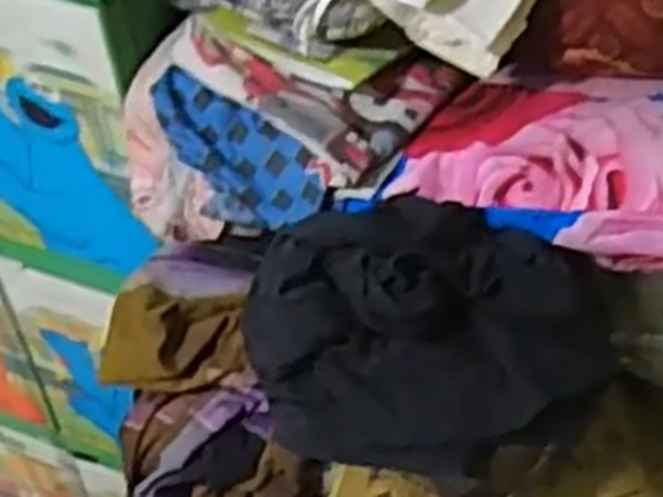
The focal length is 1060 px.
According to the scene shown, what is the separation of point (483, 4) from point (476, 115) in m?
0.106

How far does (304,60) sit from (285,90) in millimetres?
27

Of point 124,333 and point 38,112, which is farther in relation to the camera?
point 38,112

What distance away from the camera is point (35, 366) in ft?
4.430

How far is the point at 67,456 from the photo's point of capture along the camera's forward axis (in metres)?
1.485

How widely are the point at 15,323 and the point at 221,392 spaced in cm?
50.8

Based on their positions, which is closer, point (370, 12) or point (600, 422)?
point (370, 12)

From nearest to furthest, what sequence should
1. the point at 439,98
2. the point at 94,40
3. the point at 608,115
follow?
1. the point at 608,115
2. the point at 439,98
3. the point at 94,40

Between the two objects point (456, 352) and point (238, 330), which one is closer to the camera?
point (456, 352)

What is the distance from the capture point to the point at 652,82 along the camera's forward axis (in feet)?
2.594

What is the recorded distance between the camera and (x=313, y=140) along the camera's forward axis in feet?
2.610

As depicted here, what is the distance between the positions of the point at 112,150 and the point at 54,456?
2.160 ft

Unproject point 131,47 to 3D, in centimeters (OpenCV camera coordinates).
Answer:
(-16.2, -16.5, 92.7)

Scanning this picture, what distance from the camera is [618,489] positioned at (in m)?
0.858

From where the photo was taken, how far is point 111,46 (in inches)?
36.32

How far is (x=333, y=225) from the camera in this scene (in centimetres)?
78.5

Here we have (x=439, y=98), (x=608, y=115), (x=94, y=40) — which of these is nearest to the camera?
(x=608, y=115)

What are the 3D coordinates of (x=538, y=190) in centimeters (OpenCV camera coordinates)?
(14.7, -4.1, 74.5)

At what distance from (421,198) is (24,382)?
0.795 meters

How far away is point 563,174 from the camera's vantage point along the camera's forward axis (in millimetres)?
744

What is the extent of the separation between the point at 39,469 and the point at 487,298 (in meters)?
1.010

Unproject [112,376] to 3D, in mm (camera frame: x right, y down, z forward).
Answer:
(-172, 103, 868)

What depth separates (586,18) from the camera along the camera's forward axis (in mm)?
758
